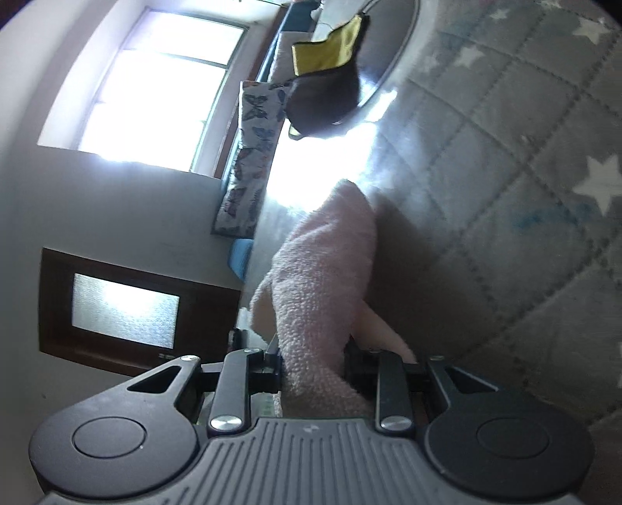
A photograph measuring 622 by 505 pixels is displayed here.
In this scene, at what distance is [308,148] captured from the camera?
1.263ft

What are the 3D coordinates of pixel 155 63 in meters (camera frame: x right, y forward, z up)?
(-1.603, 2.070, 2.119)

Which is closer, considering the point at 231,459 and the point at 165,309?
the point at 231,459

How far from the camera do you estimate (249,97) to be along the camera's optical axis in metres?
1.686

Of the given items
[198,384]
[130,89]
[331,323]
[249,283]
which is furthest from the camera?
[130,89]

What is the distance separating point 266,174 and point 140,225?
92.4 centimetres

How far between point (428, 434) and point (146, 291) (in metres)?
2.337

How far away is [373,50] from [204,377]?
35.9 centimetres

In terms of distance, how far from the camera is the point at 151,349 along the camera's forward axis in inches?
79.06

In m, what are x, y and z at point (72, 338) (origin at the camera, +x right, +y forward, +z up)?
(-1.957, 1.720, -0.559)

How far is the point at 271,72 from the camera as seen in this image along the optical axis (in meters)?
1.701

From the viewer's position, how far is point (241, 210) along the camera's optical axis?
171.1 cm

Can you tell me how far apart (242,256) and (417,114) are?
4.210ft

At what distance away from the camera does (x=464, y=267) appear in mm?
126

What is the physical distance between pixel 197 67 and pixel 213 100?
0.477 m

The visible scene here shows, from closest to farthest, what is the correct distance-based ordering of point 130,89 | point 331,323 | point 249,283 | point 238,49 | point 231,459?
point 231,459
point 331,323
point 249,283
point 130,89
point 238,49

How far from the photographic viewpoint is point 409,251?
0.166 metres

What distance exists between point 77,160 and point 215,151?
1230mm

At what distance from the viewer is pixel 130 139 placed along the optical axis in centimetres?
213.2

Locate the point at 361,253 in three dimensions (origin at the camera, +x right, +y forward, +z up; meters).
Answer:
(0.024, 0.137, 0.008)

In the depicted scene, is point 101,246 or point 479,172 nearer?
point 479,172

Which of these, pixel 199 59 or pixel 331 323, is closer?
pixel 331 323

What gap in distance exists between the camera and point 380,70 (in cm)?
23.9
